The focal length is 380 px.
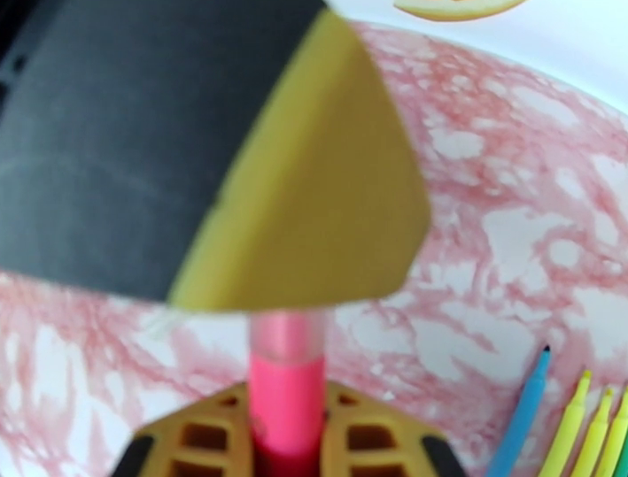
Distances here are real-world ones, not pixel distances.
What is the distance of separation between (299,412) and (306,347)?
0.043ft

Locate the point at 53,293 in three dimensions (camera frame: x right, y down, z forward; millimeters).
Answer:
(-254, 58, 292)

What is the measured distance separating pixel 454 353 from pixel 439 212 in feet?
0.354

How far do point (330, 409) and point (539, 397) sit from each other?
0.183m

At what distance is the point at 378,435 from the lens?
71 millimetres

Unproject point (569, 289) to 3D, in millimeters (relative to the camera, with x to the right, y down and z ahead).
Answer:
(189, 40, 217)

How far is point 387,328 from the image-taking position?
23.3 centimetres

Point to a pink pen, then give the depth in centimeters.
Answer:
(287,390), 6.1 centimeters

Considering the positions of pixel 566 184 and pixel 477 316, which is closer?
pixel 477 316

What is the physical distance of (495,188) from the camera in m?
0.272

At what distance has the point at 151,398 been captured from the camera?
0.228m

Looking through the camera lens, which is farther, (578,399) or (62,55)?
(578,399)

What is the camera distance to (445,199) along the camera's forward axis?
0.275m

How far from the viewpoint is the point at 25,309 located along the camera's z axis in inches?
11.29

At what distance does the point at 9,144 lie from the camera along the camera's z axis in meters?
0.028

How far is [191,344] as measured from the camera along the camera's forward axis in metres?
0.247

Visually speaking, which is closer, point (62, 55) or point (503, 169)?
point (62, 55)

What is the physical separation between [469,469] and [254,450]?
184mm
